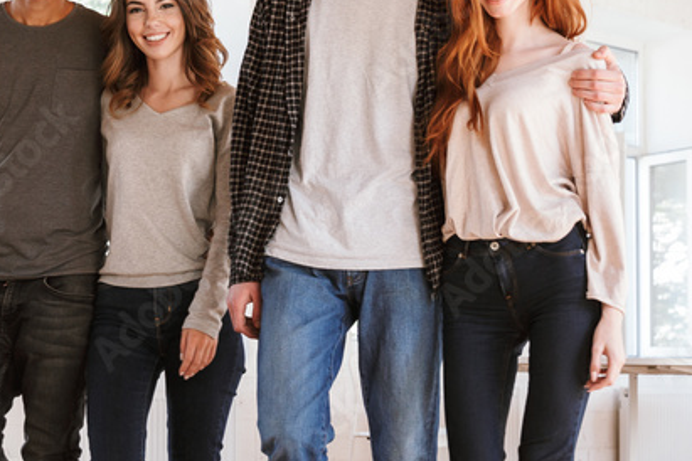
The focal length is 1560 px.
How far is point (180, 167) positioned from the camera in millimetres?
2613

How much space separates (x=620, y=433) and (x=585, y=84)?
555cm

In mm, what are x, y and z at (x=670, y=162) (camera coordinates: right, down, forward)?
(1770, -370, 8485)

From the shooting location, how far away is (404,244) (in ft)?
7.77

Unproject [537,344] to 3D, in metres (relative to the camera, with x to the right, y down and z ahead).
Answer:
(0.28, 0.17, 2.29)

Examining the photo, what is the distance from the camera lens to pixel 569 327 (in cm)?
227

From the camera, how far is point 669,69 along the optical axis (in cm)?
846

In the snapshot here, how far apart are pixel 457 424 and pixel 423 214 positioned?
1.06 feet

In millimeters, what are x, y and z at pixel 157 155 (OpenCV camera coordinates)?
(-317, -126, 2624)

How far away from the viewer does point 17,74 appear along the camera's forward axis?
2706mm

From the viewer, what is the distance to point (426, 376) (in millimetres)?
2388

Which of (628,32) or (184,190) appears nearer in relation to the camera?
(184,190)

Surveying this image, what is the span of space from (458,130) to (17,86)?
32.1 inches

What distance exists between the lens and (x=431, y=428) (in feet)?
7.92

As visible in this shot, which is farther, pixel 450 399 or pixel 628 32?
pixel 628 32

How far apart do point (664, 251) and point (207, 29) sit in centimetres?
613

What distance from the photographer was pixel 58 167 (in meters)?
2.67

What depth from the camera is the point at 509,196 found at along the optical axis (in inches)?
91.1

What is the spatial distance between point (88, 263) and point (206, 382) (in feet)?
0.94

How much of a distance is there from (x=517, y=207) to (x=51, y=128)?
864 mm
